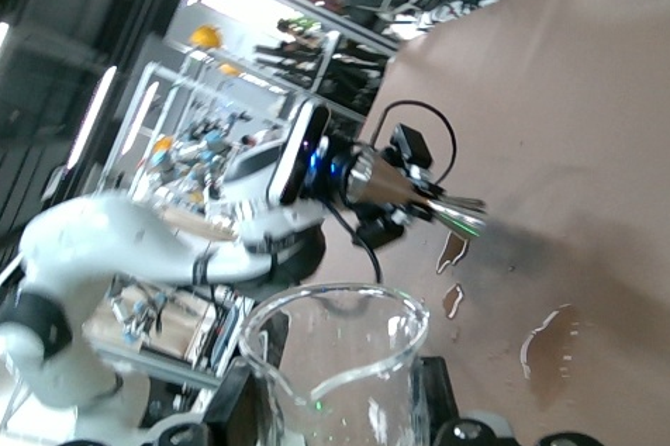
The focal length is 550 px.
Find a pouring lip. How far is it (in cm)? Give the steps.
Location: (268, 307)
Endpoints: (254, 365), (415, 298)
Span in pixels = sqrt((415 - 254)^2 + (365 - 298)^2) = 174 px
Physical span: about 5.1 cm
Depth = focal length * physical span / span in pixels = 550 * 5.1 / 174 = 16.1 cm
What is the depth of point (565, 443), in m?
0.107
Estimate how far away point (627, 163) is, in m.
0.486
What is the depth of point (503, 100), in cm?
79.2
